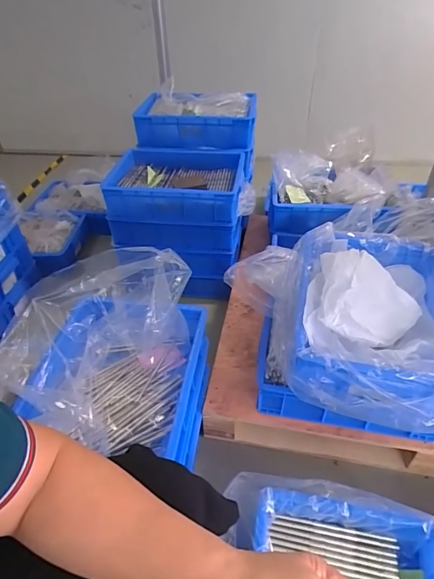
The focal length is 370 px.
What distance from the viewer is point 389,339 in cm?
72.4

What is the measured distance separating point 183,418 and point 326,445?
362 millimetres

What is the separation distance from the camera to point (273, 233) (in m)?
1.232

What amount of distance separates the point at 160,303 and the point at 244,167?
2.353 feet

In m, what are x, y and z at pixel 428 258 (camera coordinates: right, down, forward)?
(0.498, -0.072, 0.877)

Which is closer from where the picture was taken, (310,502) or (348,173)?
(310,502)

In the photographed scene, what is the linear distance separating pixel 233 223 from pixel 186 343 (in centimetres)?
41.2

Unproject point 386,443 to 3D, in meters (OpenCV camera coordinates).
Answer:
(0.368, 0.333, 0.808)

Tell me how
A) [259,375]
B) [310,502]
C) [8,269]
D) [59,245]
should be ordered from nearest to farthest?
[310,502] → [259,375] → [8,269] → [59,245]

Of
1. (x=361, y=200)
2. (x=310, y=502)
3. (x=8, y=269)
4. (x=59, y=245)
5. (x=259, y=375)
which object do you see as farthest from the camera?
(x=59, y=245)

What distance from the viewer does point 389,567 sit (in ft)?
2.079

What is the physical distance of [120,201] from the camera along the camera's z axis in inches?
44.08

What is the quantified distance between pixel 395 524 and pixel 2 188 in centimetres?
129.9

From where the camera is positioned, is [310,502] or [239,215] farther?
[239,215]

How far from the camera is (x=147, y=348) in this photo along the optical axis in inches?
34.19

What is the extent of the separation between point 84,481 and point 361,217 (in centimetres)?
100.2

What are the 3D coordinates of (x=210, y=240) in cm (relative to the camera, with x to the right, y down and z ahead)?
(-1.9, -15.1, 115.1)

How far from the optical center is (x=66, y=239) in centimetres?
146.3

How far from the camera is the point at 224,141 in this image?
4.082 feet

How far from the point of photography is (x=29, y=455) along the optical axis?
0.324 meters

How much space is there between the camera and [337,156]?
4.174 feet

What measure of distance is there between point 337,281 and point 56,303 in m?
0.555

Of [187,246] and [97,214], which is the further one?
[97,214]
